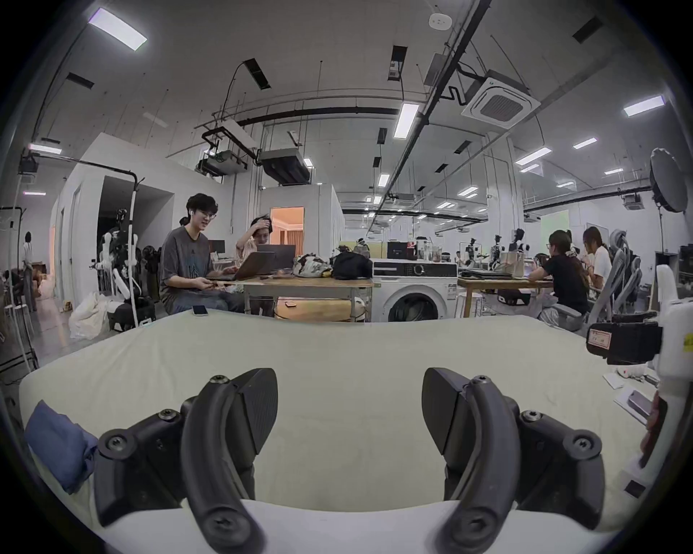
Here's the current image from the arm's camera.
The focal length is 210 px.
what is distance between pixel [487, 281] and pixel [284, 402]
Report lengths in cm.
140.7cm
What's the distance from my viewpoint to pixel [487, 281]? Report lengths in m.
1.212m
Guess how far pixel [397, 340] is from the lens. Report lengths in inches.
29.1in
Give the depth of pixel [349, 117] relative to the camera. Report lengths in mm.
4909mm
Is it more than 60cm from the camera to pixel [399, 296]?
Yes
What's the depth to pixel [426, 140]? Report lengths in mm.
5918mm
